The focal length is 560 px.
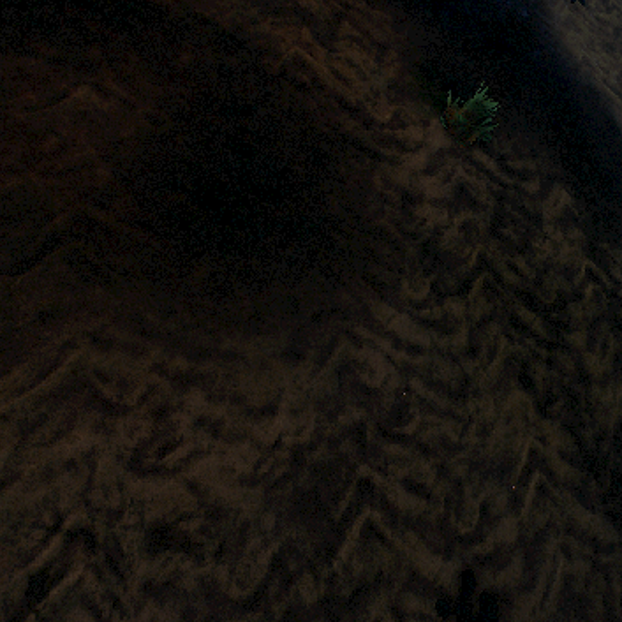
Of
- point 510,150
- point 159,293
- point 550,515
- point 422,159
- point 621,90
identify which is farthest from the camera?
point 621,90

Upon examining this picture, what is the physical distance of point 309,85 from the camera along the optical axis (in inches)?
149

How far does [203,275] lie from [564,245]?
3374mm

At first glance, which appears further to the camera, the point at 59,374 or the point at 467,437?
the point at 467,437

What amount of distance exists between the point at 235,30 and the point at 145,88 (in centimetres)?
89

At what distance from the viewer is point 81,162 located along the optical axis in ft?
9.30

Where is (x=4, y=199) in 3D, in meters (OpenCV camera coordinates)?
(-1.41, -0.53, 2.61)

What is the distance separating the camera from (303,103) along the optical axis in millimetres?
3718

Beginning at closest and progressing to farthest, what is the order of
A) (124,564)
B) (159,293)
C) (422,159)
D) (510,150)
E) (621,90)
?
(124,564) → (159,293) → (422,159) → (510,150) → (621,90)

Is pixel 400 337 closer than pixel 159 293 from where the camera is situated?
No

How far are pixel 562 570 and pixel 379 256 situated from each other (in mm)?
2263

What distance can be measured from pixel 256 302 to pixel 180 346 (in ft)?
1.58

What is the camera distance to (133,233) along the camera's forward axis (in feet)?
9.34

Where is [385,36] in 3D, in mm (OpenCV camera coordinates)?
(614, -2292, 4428)

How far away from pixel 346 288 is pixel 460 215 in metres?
1.35

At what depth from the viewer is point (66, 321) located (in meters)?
2.60

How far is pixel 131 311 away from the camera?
2.75 m

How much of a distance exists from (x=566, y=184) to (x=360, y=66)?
2446mm

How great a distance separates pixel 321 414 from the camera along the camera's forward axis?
10.2ft

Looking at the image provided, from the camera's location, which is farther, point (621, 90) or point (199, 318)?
point (621, 90)

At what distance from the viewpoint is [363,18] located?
4347 millimetres

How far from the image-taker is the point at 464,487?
3474 millimetres

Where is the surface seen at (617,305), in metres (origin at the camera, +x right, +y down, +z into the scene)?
(2.75, -0.07, 4.99)
